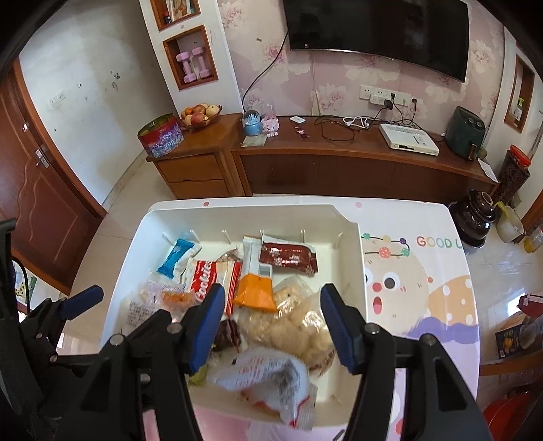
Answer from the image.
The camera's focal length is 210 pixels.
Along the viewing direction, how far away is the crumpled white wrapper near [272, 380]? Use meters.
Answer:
0.140 m
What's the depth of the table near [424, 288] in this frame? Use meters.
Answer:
0.237 m
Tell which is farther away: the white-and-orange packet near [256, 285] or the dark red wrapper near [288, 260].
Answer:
the dark red wrapper
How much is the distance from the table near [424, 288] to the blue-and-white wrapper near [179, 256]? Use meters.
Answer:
0.375 m
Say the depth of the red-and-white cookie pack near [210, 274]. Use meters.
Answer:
0.255 m
